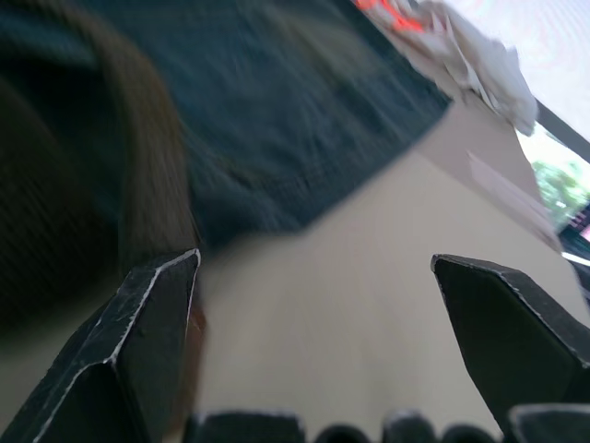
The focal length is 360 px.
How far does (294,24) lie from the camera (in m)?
0.310

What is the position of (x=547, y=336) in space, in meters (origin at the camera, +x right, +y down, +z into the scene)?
(0.044, 0.020, 0.063)

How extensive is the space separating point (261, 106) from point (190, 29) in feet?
0.222

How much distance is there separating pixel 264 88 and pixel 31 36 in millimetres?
145

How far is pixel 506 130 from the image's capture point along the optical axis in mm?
524

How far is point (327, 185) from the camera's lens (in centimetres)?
20.5

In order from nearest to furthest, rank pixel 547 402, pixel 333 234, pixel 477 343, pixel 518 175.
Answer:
pixel 547 402
pixel 477 343
pixel 333 234
pixel 518 175

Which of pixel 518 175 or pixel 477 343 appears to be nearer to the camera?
pixel 477 343

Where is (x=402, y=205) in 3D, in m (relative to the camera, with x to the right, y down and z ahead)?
(0.072, -0.011, 0.246)

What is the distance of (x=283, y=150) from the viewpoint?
20.0 centimetres

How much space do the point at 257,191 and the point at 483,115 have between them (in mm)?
457

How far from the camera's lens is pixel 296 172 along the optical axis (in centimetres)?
19.5

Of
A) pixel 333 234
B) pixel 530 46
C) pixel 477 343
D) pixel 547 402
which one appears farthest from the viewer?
pixel 530 46

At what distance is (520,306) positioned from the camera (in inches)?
2.70

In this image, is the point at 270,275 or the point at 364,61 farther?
the point at 364,61

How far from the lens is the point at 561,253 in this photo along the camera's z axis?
367mm

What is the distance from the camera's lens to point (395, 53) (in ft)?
1.396

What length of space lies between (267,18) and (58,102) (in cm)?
22.9

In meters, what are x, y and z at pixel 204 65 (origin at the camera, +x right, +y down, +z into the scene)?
(-0.054, -0.091, 0.210)

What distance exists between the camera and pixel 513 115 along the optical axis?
544 millimetres

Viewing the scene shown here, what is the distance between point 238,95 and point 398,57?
0.286m

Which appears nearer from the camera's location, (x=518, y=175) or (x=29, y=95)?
(x=29, y=95)

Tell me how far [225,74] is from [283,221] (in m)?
0.106
